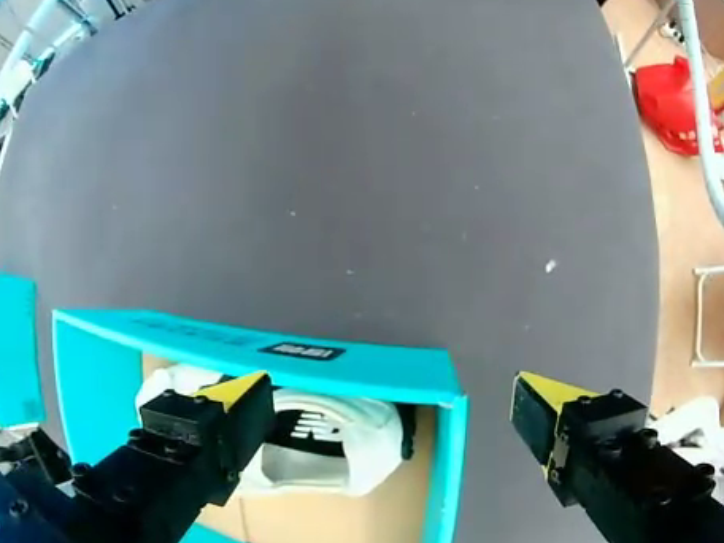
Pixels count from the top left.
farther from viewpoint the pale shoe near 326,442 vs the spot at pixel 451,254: The spot at pixel 451,254
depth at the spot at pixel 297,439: 0.26 metres
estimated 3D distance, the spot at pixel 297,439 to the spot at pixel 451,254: 0.22 metres
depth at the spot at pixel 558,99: 0.29 metres
